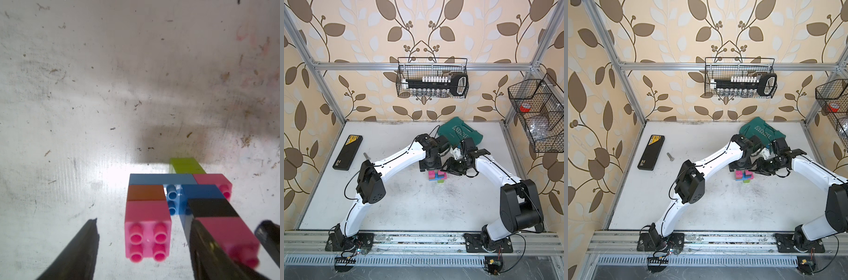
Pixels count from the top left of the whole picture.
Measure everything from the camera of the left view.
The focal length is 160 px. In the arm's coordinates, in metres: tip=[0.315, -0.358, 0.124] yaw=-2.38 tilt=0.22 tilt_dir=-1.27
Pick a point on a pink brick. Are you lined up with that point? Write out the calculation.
Pink brick: at (147, 225)
Going straight down, the gripper lands at: (142, 213)
Error right in the picture ≈ 0.003 m
Error up in the picture ≈ -0.004 m
Picture right, in the arm's axes = (cos(yaw), sin(yaw)) = (cos(-2.38), sin(-2.38)) = (-0.724, -0.690)
Picture up, in the arm's axes = (-sin(yaw), cos(yaw)) = (0.690, -0.724)
Move = error right · picture right + error up · picture up = 0.003 · (-0.724, -0.690) + (-0.004) · (0.690, -0.724) = (-0.005, 0.001) m
Target = tip + move = (0.315, -0.358) + (-0.005, 0.001) = (0.310, -0.357) m
Distance to move = √((-0.005)² + 0.001²) = 0.005 m
Lined up (within 0.02 m)? 0.005 < 0.02, so yes
